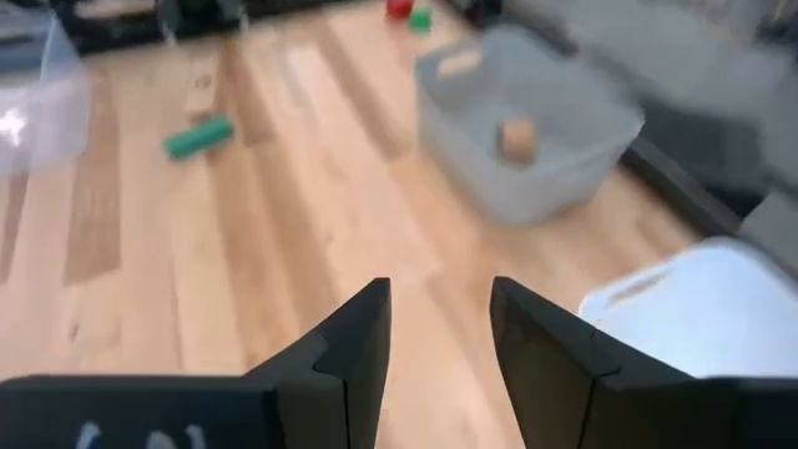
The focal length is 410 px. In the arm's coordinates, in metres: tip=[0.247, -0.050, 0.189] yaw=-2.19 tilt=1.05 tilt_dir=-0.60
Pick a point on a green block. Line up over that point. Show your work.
Green block: at (212, 132)
Spot straight below the gripper: below the picture
Error right in the picture ≈ -0.230 m
Error up in the picture ≈ 0.307 m
Picture right, in the arm's axes = (cos(yaw), sin(yaw)) = (cos(-2.19), sin(-2.19)) = (-0.580, -0.814)
Picture up, in the arm's axes = (-sin(yaw), cos(yaw)) = (0.814, -0.580)
Move = error right × picture right + error up × picture up = -0.230 × (-0.580, -0.814) + 0.307 × (0.814, -0.580) = (0.383, 0.009) m
Target = tip + move = (0.247, -0.050) + (0.383, 0.009) = (0.630, -0.041) m
Length of the move = √(0.383² + 0.009²) = 0.383 m
Lined up before the move (within 0.02 m)? 0.383 ≥ 0.02, so no
